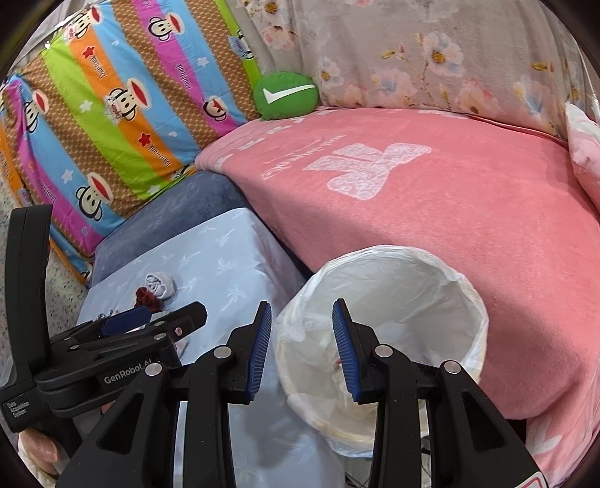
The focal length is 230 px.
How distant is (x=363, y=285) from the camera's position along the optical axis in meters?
0.348

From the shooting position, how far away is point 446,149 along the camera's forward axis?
423mm

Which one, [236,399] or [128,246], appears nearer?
[236,399]

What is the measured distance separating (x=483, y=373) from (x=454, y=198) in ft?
0.931

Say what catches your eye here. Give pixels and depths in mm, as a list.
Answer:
- lined bin (465, 297): 221 mm

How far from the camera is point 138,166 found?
816mm

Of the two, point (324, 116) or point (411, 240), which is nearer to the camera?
point (411, 240)

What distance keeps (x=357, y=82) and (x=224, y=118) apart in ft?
2.229

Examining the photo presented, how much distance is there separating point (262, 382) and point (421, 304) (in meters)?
0.256

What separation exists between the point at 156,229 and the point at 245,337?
2.611 ft

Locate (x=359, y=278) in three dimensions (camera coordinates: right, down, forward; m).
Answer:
(0.087, 0.038, 0.339)

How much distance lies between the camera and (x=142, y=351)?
0.085 m

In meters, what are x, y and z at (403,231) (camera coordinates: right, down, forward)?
(0.140, -0.030, 0.300)

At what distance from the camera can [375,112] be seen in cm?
74.4

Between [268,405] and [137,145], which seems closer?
[268,405]

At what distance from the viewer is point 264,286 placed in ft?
1.174

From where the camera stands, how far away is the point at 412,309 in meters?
0.347

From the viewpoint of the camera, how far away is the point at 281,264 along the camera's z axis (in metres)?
0.539
